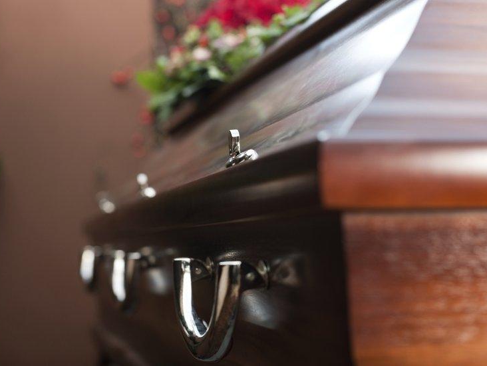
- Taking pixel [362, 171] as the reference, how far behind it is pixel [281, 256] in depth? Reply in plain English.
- Measured from the camera, pixel [281, 256] sits behind pixel [362, 171] by 19.2 centimetres.
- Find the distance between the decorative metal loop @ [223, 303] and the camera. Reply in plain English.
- The z-distance from the camera to the decorative metal loop @ [223, 303] is 128.9 centimetres.
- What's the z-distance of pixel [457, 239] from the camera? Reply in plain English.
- The camera sees pixel [457, 239] at a depth of 117.5 centimetres.
